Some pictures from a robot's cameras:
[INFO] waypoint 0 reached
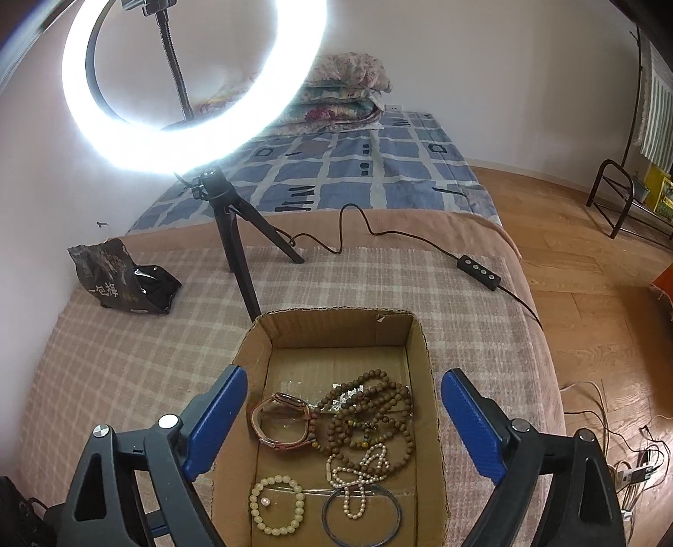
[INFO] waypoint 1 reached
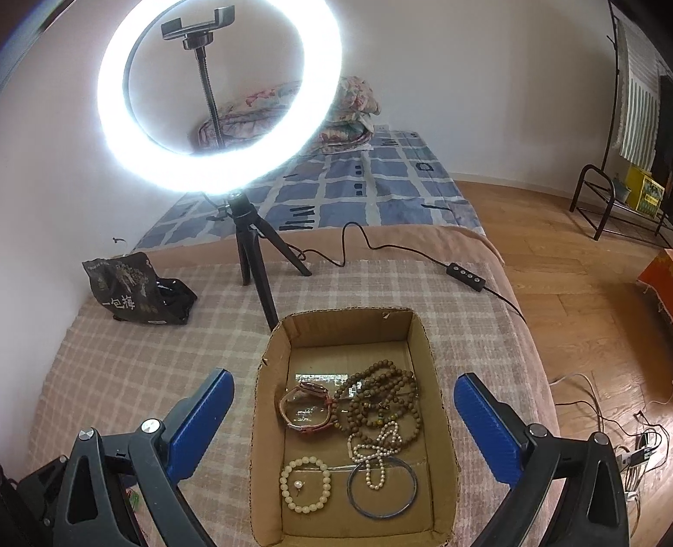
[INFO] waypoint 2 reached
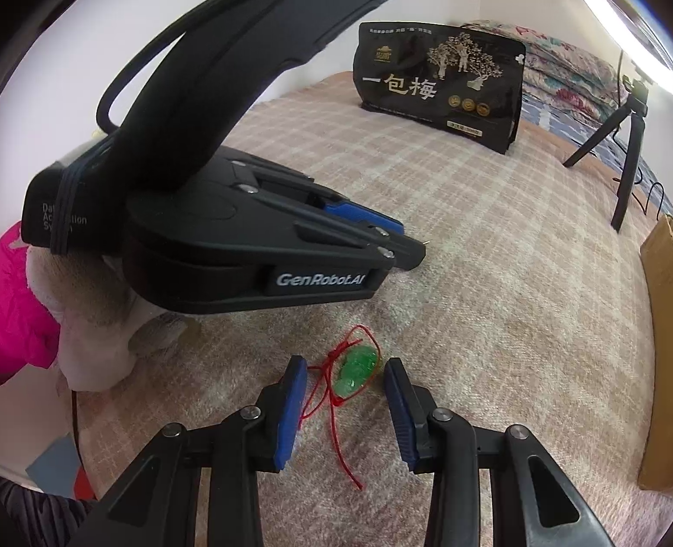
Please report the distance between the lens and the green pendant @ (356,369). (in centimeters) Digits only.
12.1
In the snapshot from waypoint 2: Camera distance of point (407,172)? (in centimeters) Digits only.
22.3
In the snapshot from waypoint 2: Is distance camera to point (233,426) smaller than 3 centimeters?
nope
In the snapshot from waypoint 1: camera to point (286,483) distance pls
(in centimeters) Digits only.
20.9
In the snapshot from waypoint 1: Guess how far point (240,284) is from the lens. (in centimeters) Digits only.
46.0
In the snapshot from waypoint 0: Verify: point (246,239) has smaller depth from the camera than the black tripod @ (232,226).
nope
